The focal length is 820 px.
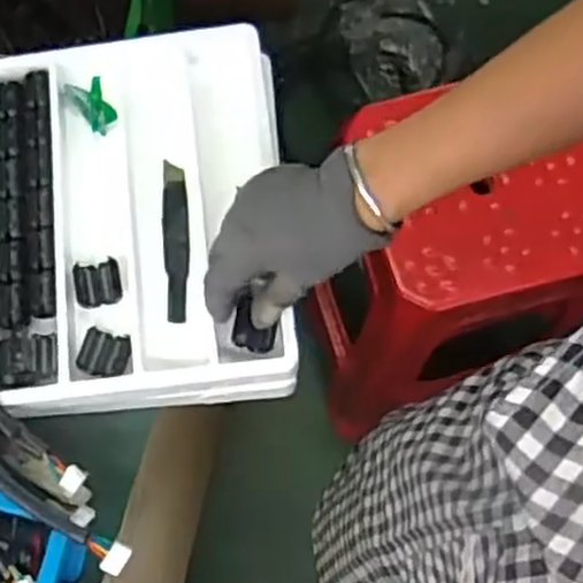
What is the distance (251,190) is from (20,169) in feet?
0.690

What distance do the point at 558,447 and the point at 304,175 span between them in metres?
0.302

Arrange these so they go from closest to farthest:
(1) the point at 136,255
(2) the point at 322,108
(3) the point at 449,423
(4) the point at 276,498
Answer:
(3) the point at 449,423, (1) the point at 136,255, (4) the point at 276,498, (2) the point at 322,108

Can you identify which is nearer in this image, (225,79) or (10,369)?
(10,369)

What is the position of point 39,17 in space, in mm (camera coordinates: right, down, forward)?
(-401, -432, 1304)

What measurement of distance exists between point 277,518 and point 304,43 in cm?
93.8

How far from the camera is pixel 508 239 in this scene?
105.0cm

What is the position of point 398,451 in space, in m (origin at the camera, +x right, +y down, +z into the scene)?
(0.074, 0.112, 0.580)

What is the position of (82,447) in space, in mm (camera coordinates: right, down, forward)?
(-170, 127, 647)

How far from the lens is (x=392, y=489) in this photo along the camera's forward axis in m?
0.589

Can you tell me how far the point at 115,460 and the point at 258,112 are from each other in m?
0.314

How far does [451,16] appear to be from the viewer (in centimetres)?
176.3

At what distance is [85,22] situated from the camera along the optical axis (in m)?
1.319

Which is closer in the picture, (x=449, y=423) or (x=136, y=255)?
(x=449, y=423)

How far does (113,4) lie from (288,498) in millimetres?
840

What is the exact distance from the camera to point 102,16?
131.6cm

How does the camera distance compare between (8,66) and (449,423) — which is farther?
(8,66)

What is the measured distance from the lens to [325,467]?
1.346m

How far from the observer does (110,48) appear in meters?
0.694

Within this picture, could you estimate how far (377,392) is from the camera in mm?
1266

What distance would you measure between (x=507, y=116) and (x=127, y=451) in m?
0.376

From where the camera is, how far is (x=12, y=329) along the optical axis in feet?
2.014

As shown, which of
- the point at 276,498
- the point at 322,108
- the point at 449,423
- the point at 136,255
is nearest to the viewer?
the point at 449,423
